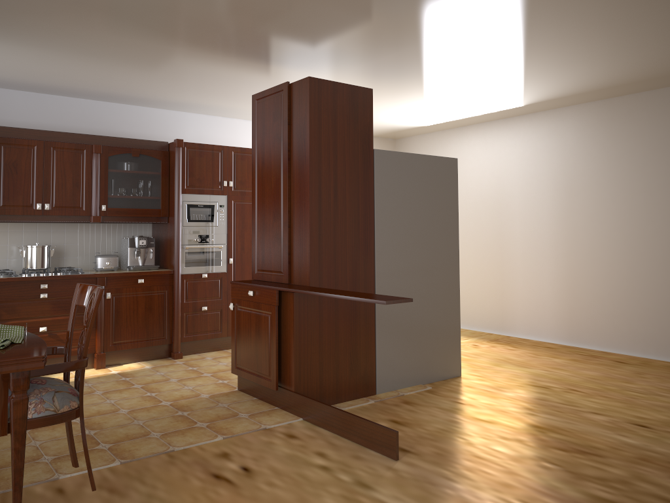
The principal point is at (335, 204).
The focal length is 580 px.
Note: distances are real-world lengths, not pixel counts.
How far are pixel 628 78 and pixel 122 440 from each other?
15.4 ft

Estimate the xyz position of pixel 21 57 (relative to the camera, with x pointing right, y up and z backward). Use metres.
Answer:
(-2.30, 1.08, -4.23)

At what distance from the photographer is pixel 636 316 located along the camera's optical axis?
5391 mm

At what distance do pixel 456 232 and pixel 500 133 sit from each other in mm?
2416

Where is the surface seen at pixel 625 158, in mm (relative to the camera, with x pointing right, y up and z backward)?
(2766, 441, -5513)

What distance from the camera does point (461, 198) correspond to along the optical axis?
7.08 meters

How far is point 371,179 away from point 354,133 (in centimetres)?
35

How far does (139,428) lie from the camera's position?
3.42 metres

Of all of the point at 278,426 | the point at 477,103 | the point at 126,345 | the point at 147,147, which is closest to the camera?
the point at 278,426

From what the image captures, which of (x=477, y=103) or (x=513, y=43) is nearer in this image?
(x=513, y=43)

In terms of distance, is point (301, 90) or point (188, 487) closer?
point (188, 487)

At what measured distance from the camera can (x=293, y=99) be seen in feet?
13.1

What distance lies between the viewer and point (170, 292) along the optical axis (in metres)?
5.38

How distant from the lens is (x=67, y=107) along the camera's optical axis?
5440 millimetres

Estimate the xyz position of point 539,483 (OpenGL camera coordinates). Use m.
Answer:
(0.94, -1.27, -2.65)

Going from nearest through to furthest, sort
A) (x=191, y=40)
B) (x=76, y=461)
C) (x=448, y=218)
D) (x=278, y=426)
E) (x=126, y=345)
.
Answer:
(x=76, y=461) < (x=278, y=426) < (x=191, y=40) < (x=448, y=218) < (x=126, y=345)

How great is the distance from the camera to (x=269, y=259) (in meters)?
4.15

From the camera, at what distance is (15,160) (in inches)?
187

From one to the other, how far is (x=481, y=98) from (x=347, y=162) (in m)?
2.22

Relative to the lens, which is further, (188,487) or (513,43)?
(513,43)

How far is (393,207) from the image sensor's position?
4275mm

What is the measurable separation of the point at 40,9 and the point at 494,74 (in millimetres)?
3351

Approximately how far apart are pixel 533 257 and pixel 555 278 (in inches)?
13.2
